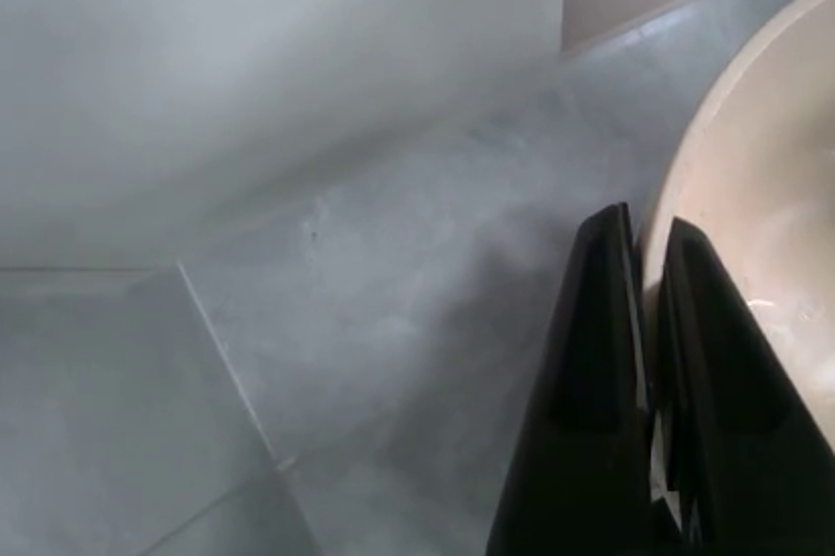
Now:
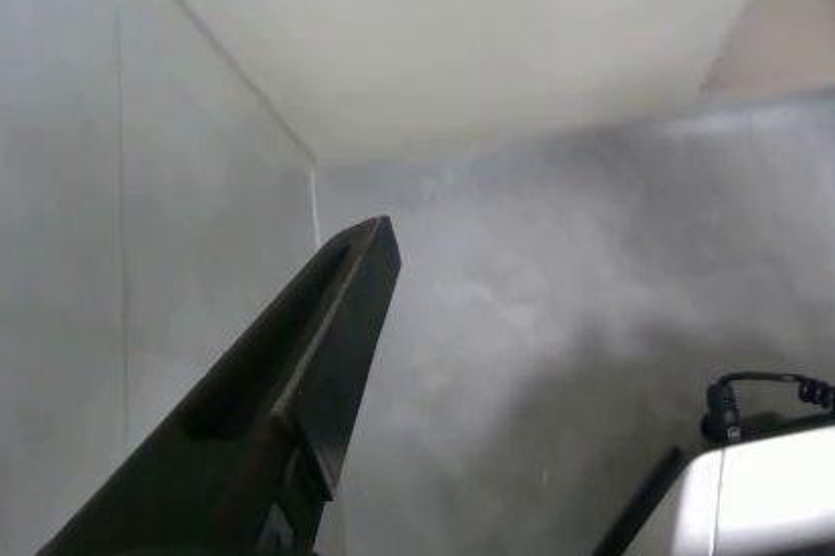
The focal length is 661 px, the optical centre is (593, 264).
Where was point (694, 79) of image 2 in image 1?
[552, 47]
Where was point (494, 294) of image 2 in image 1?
[416, 327]
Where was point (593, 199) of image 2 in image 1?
[490, 190]
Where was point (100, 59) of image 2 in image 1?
out of view
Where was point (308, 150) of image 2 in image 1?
[150, 252]
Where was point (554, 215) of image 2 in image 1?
[454, 221]
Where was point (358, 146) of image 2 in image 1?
[203, 231]
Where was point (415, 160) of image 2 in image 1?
[280, 209]
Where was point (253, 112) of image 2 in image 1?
[50, 263]
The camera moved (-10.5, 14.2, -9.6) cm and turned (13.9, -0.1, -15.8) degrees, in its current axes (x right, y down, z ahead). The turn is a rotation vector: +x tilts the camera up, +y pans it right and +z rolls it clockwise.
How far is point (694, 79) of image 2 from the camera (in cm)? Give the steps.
In image 1: (552, 47)
Lens distortion: small
Without the rotation = (552, 47) rotated by (-13.9, 0.1, 15.8) degrees = (591, 210)
Shift in y = 210 - 79 = 131 px
Pixels from centre = 210 - 264 = -54 px
Depth = (focal length · move down - pixels from centre · move ahead) / shift = (661 · 14.2 - (-54) · (-9.6)) / 131 = (9386.2 - 518.4) / 131 = 8867.8 / 131 = 67.7 cm
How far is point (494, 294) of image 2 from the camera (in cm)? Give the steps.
In image 1: (416, 327)
Lens distortion: small
Without the rotation = (416, 327) rotated by (-13.9, 0.1, 15.8) degrees = (376, 439)
Shift in y = 439 - 294 = 145 px
Pixels from centre = 439 - 264 = 175 px
Depth = (focal length · move down - pixels from centre · move ahead) / shift = (661 · 14.2 - 175 · (-9.6)) / 145 = (9386.2 - (-1680)) / 145 = 11066.2 / 145 = 76.3 cm
